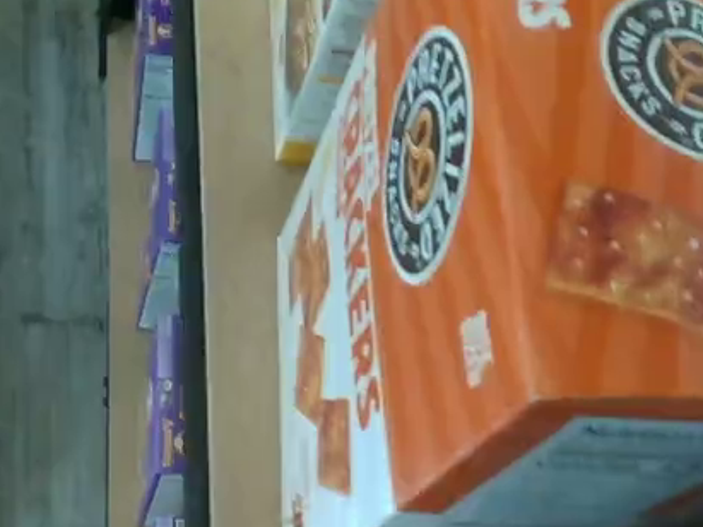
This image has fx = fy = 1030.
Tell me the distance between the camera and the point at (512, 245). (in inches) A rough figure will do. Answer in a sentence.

Along the camera's viewing axis, the point at (512, 245) is 7 in out.

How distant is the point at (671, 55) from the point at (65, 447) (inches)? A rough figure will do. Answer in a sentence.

The distance separating the point at (65, 447) and the point at (671, 55) is roughly 38 in.

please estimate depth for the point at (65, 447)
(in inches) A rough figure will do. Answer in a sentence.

Relative to the camera, the point at (65, 447) sits at a depth of 42 in.

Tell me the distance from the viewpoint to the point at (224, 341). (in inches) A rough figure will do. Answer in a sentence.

The point at (224, 341) appears at a camera distance of 15 in.

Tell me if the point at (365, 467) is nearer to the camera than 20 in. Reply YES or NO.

YES

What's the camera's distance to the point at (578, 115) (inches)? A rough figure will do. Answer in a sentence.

In this image, the depth of the point at (578, 115) is roughly 8 in.

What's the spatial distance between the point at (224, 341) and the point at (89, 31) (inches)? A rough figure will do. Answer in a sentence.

Measured point to point, the point at (224, 341) and the point at (89, 31) are 40 in apart.

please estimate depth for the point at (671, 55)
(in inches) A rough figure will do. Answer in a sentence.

By my estimate, the point at (671, 55) is 8 in from the camera.

